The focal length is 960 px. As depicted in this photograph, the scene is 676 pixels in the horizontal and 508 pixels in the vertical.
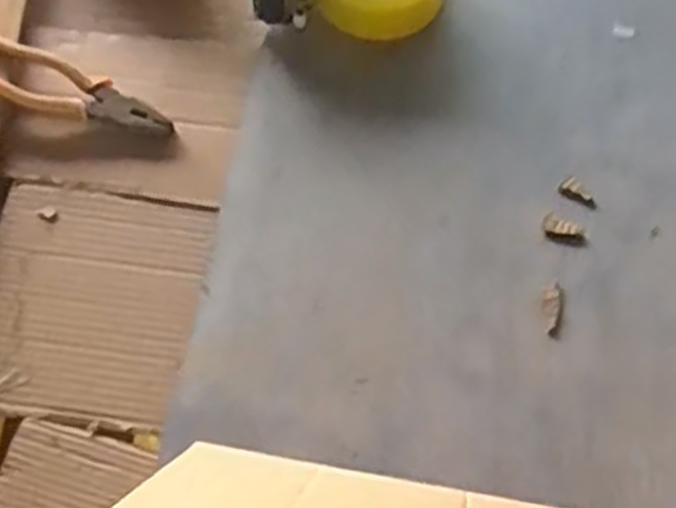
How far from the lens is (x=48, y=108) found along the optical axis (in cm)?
85.0

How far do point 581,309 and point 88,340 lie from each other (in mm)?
396

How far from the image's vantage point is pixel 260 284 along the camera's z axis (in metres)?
0.780

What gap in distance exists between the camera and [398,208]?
80.3 cm

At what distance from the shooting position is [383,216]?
801 millimetres

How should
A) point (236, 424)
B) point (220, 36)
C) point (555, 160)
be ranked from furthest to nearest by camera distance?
1. point (220, 36)
2. point (555, 160)
3. point (236, 424)

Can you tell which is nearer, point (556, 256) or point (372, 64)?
point (556, 256)

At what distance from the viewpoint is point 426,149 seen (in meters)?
0.825

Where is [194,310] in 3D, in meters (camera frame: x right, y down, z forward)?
(-0.114, 0.046, 0.768)

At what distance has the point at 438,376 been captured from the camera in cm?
73.8

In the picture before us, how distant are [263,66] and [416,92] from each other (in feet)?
0.465

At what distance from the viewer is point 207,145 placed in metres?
0.849

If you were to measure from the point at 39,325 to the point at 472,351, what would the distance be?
35.0 centimetres

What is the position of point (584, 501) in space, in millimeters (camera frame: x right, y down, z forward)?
(184, 185, 694)

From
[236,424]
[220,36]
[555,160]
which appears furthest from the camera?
[220,36]

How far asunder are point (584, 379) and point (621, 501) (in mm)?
99

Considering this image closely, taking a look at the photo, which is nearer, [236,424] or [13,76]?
[236,424]

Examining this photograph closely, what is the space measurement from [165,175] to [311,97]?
14.3 centimetres

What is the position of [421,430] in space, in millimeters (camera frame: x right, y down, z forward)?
(64, 135, 722)

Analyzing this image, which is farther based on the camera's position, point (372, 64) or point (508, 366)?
point (372, 64)

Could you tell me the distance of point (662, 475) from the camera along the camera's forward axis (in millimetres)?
699

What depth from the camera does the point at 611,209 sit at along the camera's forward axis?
0.790 meters

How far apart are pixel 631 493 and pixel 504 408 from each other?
0.114m
